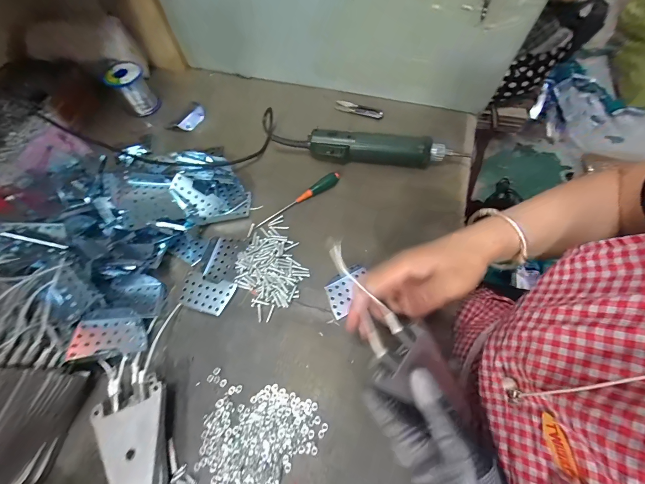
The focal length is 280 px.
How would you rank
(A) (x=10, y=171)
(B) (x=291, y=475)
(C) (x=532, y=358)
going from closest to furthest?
1. (C) (x=532, y=358)
2. (B) (x=291, y=475)
3. (A) (x=10, y=171)

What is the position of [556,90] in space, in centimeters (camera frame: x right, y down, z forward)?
(120.5, -78.1, 143.2)

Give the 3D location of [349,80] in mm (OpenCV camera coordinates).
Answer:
(57, -345, 593)

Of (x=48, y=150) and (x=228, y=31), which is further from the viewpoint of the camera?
(x=228, y=31)

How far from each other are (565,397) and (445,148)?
1.128 ft

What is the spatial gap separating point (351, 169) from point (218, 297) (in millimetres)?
274

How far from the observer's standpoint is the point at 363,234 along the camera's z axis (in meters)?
0.39

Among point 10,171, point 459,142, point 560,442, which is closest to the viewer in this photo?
point 560,442

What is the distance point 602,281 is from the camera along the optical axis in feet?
0.73

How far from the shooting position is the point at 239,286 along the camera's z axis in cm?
36.4

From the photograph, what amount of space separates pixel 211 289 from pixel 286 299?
0.10 meters

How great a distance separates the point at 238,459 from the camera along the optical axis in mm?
282

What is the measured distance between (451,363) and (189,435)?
33.4cm

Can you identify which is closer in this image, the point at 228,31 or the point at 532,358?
the point at 532,358

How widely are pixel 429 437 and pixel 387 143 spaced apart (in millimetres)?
366

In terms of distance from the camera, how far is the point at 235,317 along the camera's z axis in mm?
347

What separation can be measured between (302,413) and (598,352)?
0.860ft

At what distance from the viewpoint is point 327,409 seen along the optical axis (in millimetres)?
303

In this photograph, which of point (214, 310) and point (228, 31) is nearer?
point (214, 310)

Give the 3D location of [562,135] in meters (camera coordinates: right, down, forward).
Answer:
(1.304, -0.578, 1.515)

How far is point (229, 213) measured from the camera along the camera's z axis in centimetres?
41.3

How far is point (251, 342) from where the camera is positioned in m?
0.34

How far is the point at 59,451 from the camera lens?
29.7 cm
